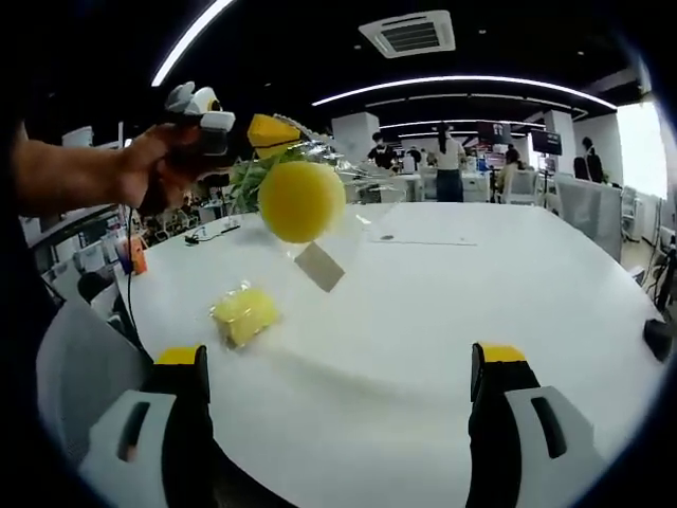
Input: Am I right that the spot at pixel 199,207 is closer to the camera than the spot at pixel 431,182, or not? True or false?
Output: false
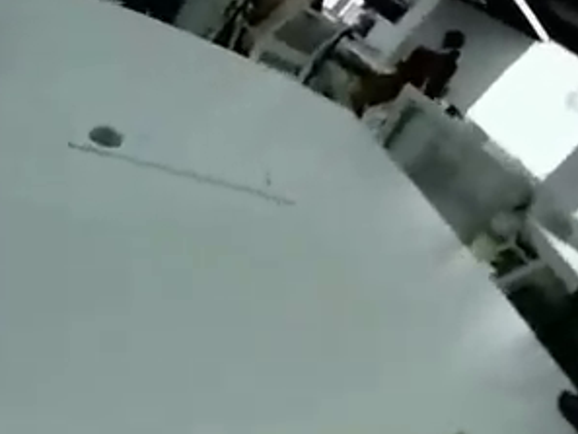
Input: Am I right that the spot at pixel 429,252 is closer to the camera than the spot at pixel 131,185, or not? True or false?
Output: false
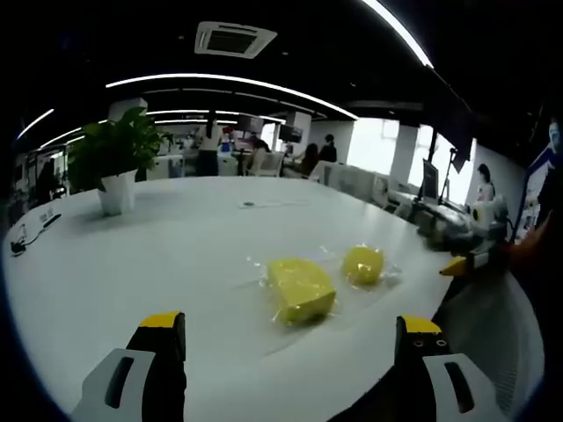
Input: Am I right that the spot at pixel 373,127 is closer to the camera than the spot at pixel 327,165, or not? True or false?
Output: false
